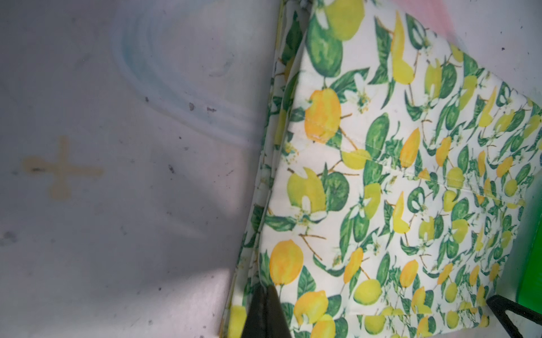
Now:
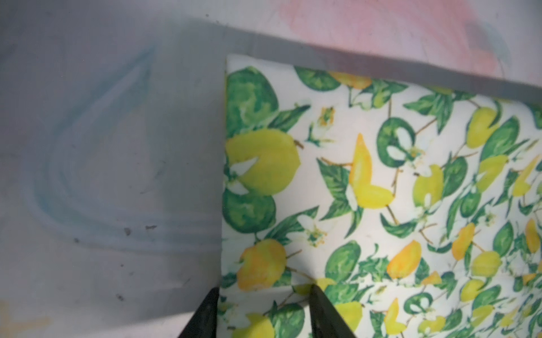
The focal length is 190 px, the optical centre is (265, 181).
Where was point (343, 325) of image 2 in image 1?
moved
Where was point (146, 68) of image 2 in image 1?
out of view
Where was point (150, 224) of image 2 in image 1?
[211, 107]
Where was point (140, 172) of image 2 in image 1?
[212, 56]
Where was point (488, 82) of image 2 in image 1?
hidden
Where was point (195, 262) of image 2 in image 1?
[240, 155]
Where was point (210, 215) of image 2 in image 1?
[259, 116]
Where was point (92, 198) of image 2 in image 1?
[169, 64]
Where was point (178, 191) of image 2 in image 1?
[238, 85]
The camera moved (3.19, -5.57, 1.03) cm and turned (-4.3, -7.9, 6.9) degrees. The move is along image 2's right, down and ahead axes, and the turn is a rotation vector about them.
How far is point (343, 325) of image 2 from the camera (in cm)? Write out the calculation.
In image 1: it moved, so can't triangulate
Depth ~ 6.7 cm
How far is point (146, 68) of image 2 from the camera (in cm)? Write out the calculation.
In image 1: out of view, so can't triangulate
Depth ~ 7.3 cm
